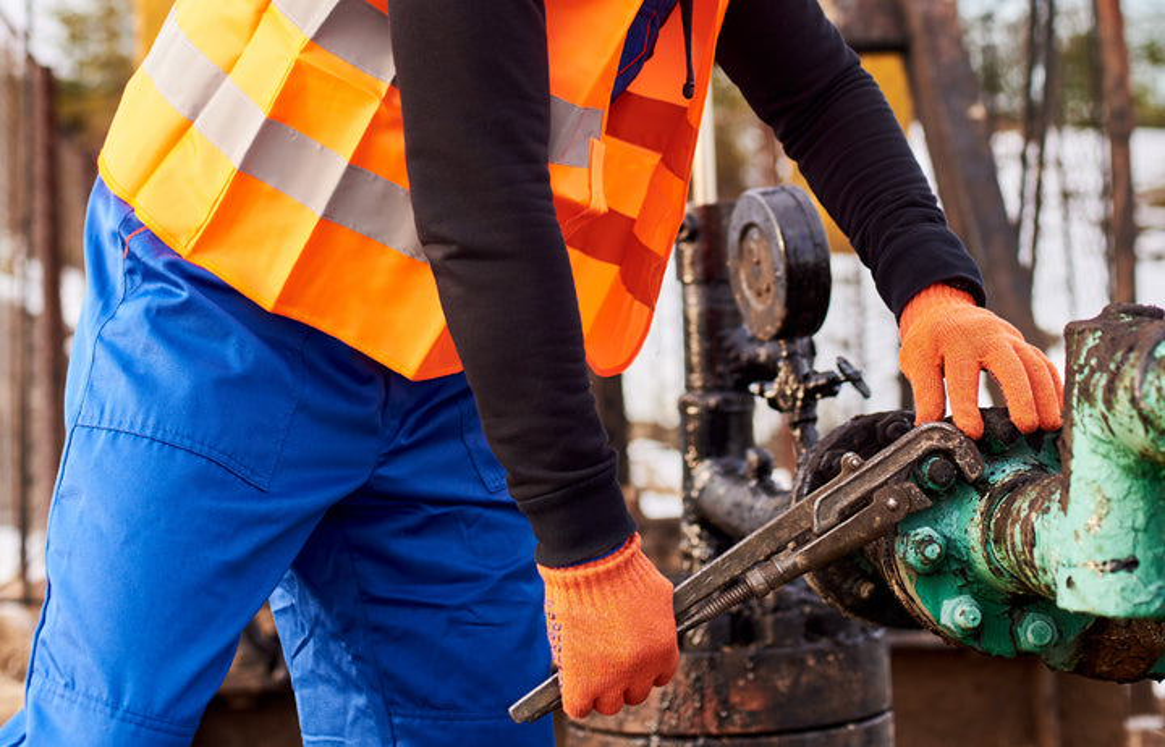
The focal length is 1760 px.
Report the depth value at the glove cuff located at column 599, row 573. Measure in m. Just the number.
1.4

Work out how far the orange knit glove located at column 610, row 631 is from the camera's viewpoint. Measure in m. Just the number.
1.5

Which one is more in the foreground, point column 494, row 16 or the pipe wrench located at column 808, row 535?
point column 494, row 16

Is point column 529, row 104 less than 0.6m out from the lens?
No

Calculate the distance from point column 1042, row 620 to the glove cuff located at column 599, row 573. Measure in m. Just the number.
0.4

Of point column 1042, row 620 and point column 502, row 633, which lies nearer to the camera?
point column 1042, row 620

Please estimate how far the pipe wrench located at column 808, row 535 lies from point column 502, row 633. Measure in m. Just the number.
0.3

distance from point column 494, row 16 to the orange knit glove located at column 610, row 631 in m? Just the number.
0.5

